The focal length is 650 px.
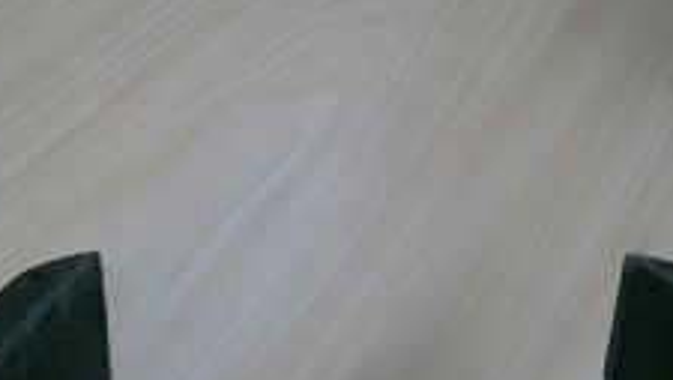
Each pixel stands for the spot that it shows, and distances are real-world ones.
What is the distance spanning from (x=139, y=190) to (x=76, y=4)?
86mm

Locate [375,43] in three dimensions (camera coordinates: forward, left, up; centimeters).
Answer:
(23.6, -1.3, 5.1)

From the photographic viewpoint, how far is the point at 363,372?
0.165 meters

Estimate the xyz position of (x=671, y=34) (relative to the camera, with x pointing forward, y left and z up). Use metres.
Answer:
(0.253, -0.124, 0.057)

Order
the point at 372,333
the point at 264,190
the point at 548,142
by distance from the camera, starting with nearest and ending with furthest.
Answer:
the point at 372,333 → the point at 264,190 → the point at 548,142

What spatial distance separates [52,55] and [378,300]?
0.138 metres

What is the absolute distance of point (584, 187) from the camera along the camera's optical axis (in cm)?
20.8

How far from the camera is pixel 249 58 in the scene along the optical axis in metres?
0.226

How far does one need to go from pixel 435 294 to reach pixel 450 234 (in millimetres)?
21

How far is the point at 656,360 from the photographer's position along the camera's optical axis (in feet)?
0.287

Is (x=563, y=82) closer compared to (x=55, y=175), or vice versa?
(x=55, y=175)

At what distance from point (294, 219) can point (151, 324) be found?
5.1 cm

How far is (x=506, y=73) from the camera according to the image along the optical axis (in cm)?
23.4

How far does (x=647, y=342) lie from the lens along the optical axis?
3.51 inches

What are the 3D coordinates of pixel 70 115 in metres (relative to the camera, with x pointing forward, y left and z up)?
(0.205, 0.085, 0.024)

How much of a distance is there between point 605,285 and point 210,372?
113 mm

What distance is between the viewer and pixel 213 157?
0.658 ft

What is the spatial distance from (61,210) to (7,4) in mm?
94

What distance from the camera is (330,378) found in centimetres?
16.3

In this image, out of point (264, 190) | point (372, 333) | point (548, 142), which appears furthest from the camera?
point (548, 142)

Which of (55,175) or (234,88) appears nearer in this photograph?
(55,175)

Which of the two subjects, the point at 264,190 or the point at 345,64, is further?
the point at 345,64

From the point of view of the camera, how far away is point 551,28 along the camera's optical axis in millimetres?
249
